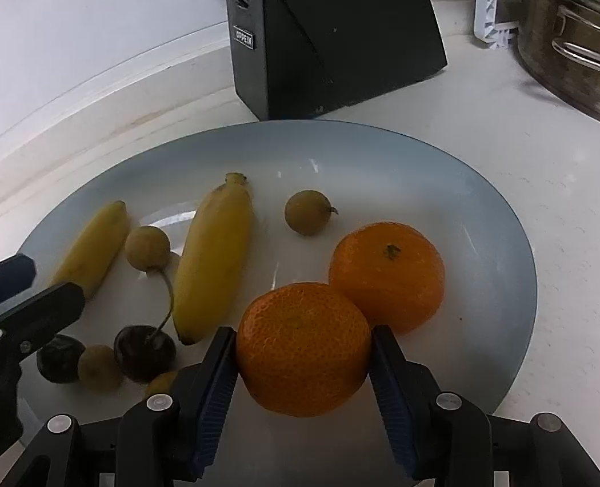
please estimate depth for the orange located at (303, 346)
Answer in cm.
9.6

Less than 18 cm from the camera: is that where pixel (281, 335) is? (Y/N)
Y

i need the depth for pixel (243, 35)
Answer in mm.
218

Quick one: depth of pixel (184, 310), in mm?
145

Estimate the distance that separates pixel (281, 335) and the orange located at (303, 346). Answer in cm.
0.7

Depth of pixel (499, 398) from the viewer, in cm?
10.3

